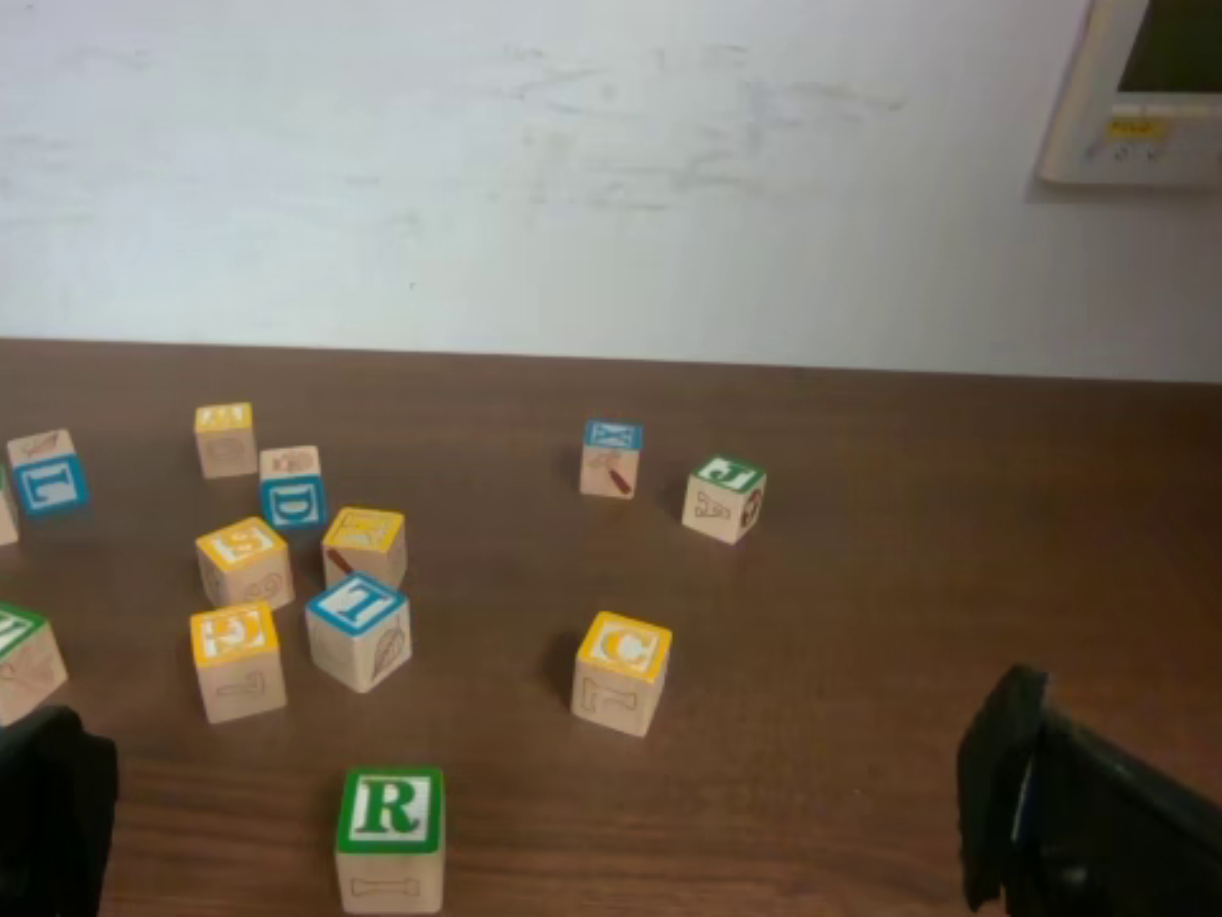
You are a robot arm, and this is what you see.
Range to the cube at pixel column 622, row 658 in centimeters?

roughly 30.5 cm

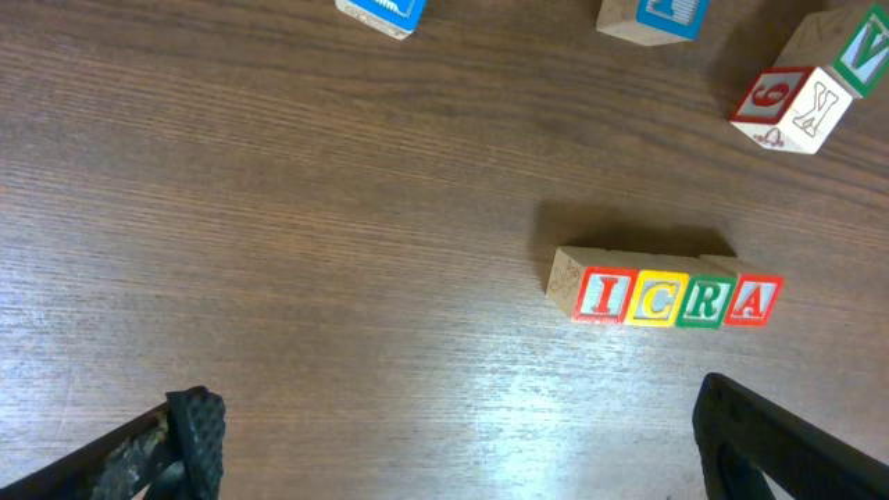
Range to the block at pixel column 795, row 104 in centimeters?

roughly 20.6 cm

